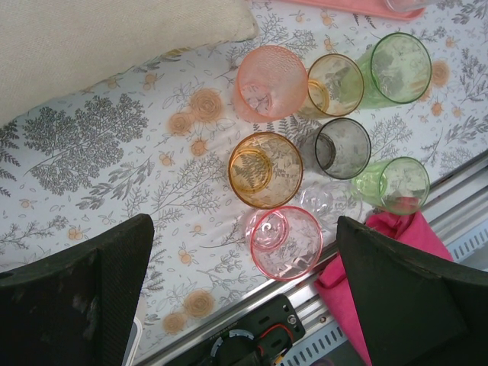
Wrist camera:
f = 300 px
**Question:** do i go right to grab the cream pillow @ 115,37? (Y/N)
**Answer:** N

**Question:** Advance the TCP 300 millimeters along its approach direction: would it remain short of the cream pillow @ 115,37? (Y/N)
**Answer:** N

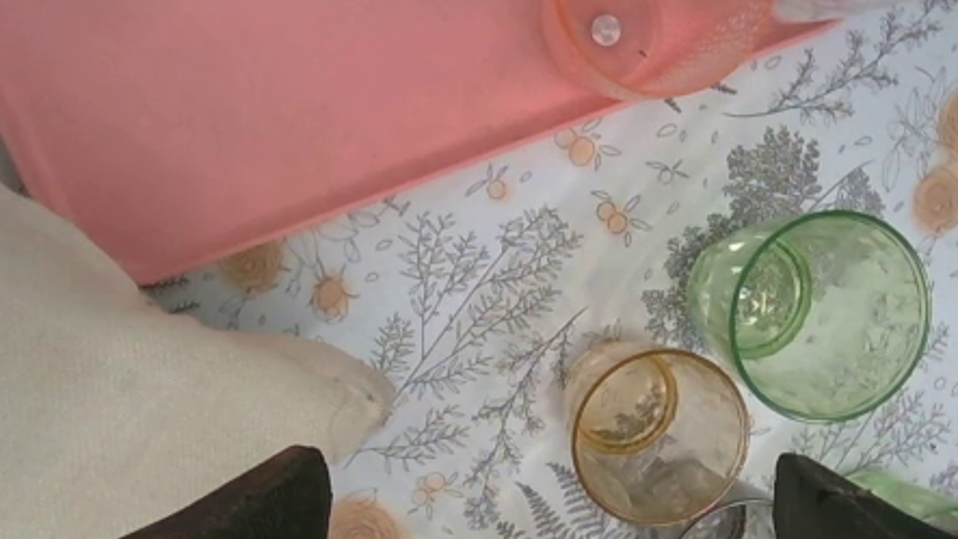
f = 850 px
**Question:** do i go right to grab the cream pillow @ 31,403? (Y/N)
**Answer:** N

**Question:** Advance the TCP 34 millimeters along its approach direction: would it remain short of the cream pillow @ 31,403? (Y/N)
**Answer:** Y

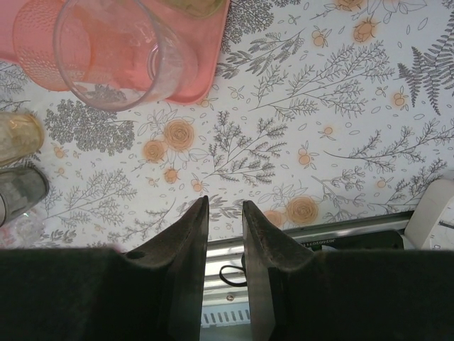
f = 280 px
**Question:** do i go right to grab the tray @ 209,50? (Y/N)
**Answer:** N

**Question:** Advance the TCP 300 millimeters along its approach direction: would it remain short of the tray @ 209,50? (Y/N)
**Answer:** N

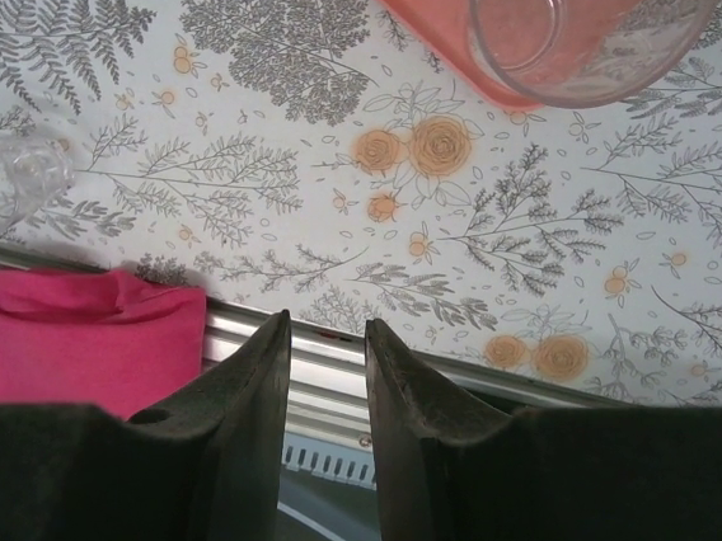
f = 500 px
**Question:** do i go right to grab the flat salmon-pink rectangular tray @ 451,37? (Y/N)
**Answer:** Y

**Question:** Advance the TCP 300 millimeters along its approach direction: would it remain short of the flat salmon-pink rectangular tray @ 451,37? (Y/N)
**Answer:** N

